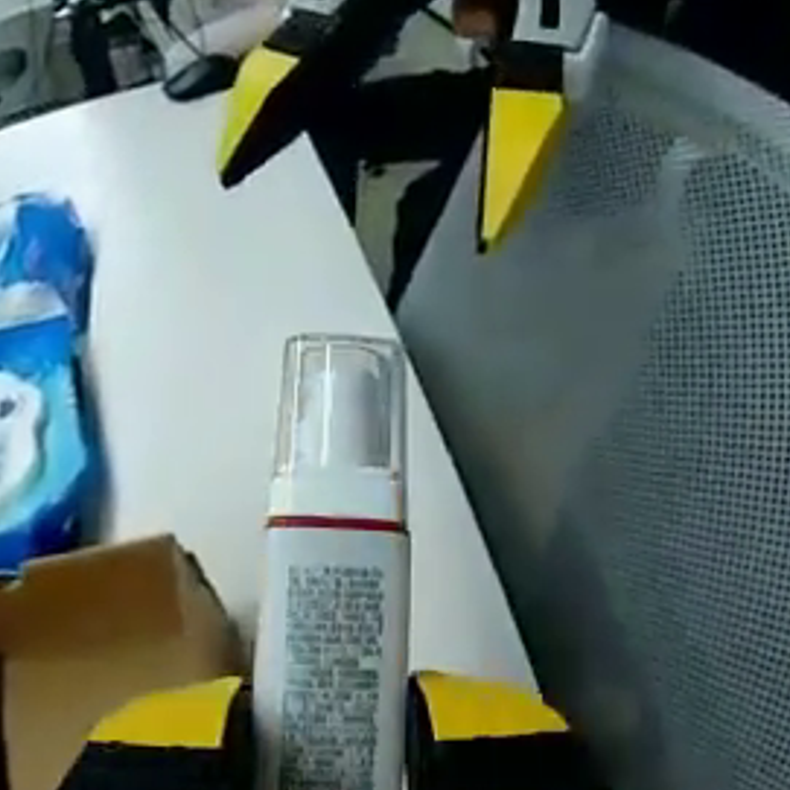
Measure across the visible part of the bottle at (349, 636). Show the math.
Actual span ≈ 2.7 cm
Opposite edges: (256, 633), (408, 639)
Apparent span = sqrt((408 - 256)^2 + (639 - 633)^2) = 152 px
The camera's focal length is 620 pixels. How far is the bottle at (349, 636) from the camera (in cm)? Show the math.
Depth = focal length * actual span / apparent span = 620 * 2.7 / 152 = 11.0 cm
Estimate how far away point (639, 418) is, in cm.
25.1
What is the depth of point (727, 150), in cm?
19.9
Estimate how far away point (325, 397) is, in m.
0.127
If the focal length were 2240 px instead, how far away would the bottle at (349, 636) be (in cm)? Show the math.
Depth = focal length * actual span / apparent span = 2240 * 2.7 / 152 = 39.8 cm
